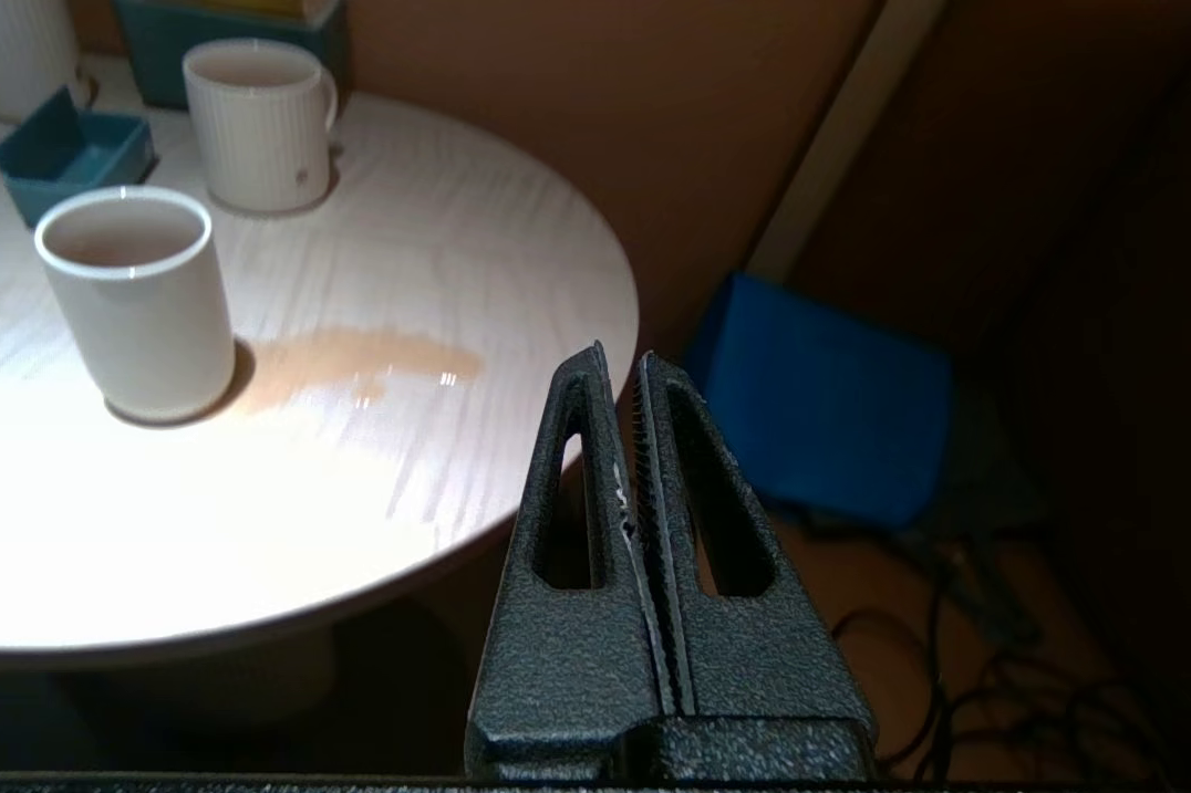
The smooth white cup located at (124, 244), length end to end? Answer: 119 millimetres
